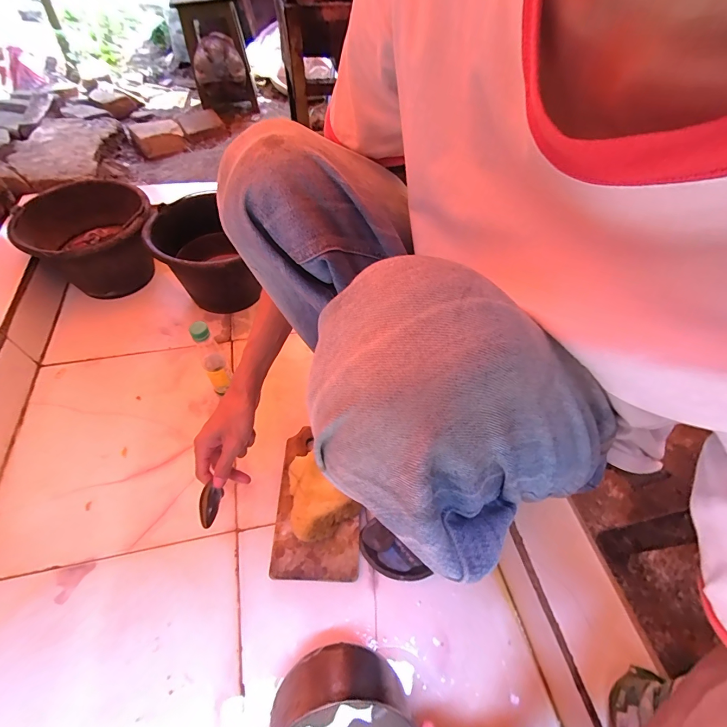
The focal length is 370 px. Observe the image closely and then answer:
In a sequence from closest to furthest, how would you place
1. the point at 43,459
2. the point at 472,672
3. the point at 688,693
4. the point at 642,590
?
the point at 688,693 < the point at 472,672 < the point at 43,459 < the point at 642,590

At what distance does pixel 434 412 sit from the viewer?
0.146m

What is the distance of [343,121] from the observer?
341 mm

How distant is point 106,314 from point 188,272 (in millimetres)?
252

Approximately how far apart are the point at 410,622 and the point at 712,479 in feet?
1.579

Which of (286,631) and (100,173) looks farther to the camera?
(100,173)

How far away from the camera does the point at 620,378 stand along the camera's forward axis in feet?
0.587

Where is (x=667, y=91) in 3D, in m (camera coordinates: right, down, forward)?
(0.115, -0.104, 0.141)

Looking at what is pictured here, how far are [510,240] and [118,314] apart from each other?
0.889 metres

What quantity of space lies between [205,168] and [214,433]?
1532mm

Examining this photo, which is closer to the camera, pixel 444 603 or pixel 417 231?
pixel 417 231

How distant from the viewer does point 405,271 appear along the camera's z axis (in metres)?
0.166

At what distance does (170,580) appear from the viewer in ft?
1.806

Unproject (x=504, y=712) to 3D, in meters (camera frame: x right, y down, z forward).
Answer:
(0.182, 0.453, 0.504)

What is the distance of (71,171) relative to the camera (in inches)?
54.67

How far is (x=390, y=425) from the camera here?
0.497 feet

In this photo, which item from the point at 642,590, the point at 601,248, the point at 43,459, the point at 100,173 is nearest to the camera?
the point at 601,248

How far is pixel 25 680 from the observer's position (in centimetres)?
47.5

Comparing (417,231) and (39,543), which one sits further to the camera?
(39,543)

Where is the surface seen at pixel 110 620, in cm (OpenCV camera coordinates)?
(-35.9, 36.3, 51.8)

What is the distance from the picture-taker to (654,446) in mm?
409

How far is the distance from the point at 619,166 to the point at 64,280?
1.043 meters

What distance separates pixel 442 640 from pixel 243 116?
2.429 metres
